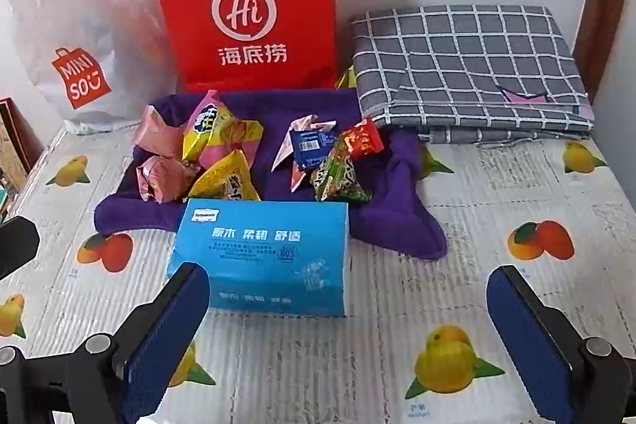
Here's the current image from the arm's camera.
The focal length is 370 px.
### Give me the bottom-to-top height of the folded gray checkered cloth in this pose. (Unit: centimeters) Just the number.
10.9

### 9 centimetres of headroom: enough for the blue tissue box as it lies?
yes

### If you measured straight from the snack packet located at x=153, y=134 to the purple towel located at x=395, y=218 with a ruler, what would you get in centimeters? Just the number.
29.0

